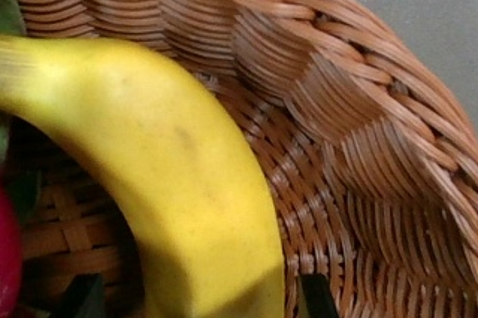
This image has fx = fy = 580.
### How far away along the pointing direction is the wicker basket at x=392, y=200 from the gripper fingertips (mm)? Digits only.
11

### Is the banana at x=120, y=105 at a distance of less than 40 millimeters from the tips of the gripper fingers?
no

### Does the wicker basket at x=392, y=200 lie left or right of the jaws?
right

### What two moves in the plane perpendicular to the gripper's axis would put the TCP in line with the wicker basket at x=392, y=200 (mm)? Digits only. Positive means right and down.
57, -26

